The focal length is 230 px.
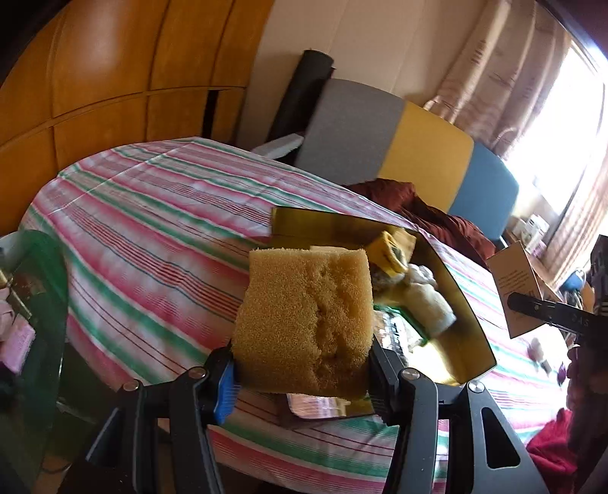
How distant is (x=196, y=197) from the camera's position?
381 millimetres

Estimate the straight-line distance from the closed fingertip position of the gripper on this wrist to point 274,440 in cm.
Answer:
12.0

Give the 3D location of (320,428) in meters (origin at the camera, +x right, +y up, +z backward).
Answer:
(0.015, -0.145, -0.172)

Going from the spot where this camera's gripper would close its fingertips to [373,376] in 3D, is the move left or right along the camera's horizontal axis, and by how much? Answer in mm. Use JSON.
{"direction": "right", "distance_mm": 29}

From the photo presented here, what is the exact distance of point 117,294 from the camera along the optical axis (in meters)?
0.20

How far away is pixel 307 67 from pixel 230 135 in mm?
602

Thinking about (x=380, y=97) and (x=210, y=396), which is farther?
(x=380, y=97)

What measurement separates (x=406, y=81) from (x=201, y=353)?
55.64 inches

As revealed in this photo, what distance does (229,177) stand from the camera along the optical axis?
465mm

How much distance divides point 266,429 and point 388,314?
0.17 metres

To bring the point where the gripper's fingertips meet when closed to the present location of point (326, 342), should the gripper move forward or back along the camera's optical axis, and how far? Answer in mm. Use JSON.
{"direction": "back", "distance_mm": 37}

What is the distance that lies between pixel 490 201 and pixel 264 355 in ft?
4.13

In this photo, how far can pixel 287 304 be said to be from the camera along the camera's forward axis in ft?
0.32

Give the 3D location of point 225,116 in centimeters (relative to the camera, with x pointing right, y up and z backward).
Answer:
(-42.0, 81.3, -103.5)

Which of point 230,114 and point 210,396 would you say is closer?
point 210,396

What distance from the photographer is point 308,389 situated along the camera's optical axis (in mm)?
89

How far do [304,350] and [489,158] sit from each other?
1260 mm

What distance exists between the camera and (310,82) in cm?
88.0

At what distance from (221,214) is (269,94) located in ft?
3.87

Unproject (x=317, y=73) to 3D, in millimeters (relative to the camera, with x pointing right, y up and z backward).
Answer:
(70, 950, -858)

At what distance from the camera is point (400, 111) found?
2.658ft

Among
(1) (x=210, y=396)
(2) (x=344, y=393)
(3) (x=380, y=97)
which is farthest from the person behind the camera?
(3) (x=380, y=97)

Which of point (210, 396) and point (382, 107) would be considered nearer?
point (210, 396)

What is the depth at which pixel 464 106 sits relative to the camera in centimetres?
78.4

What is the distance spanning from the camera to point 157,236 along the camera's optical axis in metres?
0.29

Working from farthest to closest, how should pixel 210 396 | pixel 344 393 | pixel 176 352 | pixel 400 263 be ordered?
pixel 400 263 → pixel 176 352 → pixel 344 393 → pixel 210 396

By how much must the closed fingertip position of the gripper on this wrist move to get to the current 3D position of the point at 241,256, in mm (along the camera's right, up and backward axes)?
(-83, 48, -177)
